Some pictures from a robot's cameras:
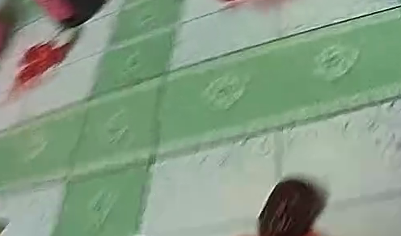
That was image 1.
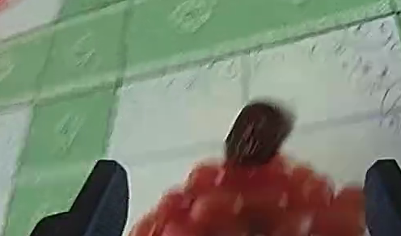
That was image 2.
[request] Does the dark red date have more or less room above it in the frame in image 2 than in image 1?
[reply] less
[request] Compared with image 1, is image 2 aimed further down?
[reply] yes
